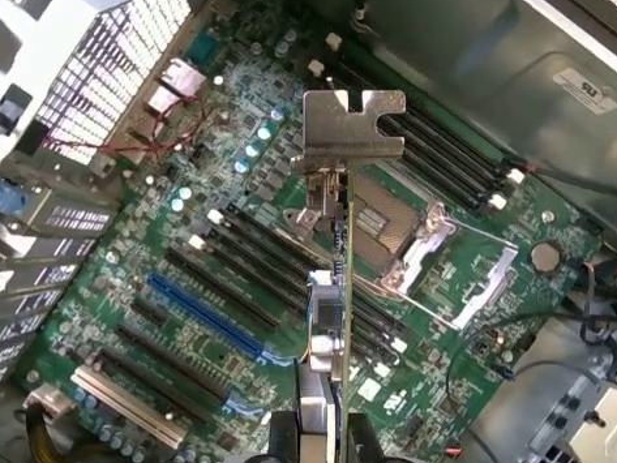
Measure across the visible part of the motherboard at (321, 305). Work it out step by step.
True span ≈ 29.7 cm
Opposite edges: (120, 162), (475, 415)
Span in pixels = √((475 − 120)² + (415 − 162)²) = 436 px
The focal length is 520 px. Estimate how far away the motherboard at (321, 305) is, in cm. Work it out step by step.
Depth = focal length × true span ÷ span in pixels = 520 × 29.7 ÷ 436 = 35.4 cm
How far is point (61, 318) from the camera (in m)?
0.353
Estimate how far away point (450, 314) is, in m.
0.353
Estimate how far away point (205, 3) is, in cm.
30.6
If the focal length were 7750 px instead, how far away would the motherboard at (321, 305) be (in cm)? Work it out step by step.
Depth = focal length × true span ÷ span in pixels = 7750 × 29.7 ÷ 436 = 527.9 cm
